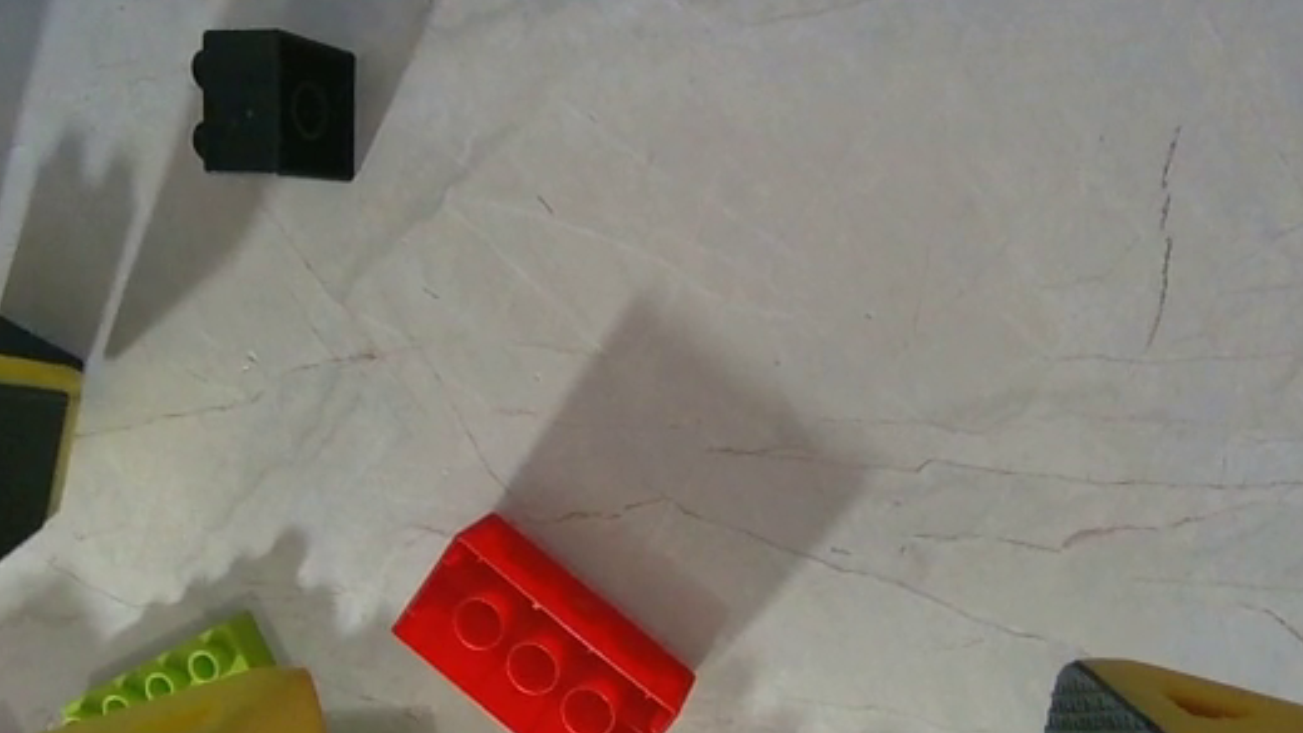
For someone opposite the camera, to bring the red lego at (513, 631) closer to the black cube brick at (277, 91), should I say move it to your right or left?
right
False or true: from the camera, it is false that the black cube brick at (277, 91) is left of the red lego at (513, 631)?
false
